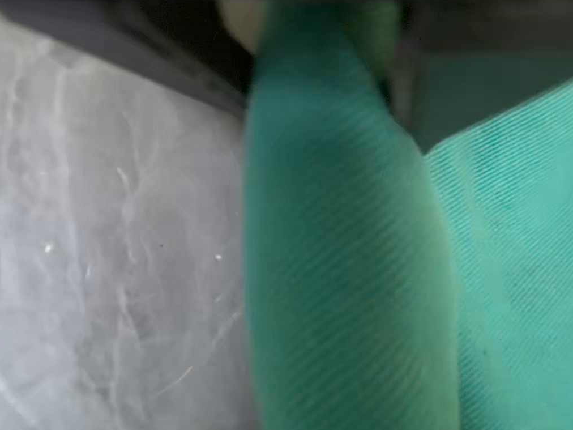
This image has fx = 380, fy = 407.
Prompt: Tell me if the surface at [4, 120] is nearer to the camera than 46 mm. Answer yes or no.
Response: no

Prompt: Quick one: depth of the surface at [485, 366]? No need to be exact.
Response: approx. 117 mm

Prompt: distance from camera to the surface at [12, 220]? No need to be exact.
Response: approx. 90 mm

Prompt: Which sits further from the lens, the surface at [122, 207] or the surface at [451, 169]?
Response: the surface at [451, 169]

